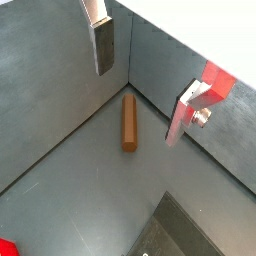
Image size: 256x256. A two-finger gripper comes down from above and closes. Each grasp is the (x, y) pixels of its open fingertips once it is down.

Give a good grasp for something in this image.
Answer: [[117, 124], [141, 125]]

